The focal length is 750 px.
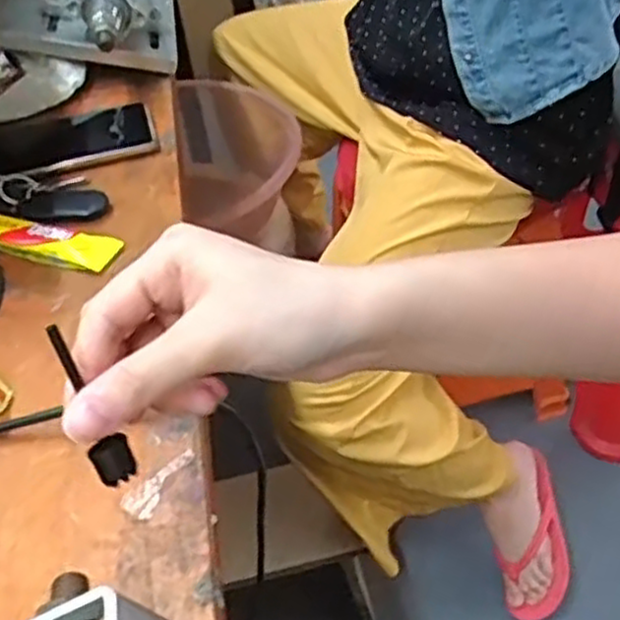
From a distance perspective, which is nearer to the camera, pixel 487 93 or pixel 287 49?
pixel 487 93

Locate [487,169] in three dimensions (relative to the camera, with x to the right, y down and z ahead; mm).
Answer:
(194, -153, 798)

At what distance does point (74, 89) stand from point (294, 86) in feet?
1.575

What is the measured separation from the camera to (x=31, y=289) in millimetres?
525

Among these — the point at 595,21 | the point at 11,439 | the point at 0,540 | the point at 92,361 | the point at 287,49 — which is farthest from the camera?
the point at 287,49

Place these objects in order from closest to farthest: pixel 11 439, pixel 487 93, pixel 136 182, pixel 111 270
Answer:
1. pixel 11 439
2. pixel 111 270
3. pixel 136 182
4. pixel 487 93

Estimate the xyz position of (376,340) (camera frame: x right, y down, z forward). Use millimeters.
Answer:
(27, 12, 299)

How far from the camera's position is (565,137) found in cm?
78.1

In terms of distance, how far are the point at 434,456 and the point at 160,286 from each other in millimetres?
604

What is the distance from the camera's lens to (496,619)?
102.4 cm

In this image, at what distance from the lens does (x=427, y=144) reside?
0.796 meters

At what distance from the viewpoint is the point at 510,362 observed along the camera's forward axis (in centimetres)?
32.8

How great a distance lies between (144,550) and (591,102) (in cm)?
62.7

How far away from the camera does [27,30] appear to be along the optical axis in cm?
72.1

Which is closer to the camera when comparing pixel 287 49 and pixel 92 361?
pixel 92 361

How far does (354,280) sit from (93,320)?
0.327 ft

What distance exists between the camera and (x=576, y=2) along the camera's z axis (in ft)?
2.175

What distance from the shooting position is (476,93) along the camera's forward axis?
2.486 feet

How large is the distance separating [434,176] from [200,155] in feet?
2.476

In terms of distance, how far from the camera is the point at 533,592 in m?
1.013

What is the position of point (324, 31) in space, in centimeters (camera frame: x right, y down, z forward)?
(2.1, -39.4, 104.8)

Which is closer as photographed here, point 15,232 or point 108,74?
point 15,232

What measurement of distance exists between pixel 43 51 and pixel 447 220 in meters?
0.423
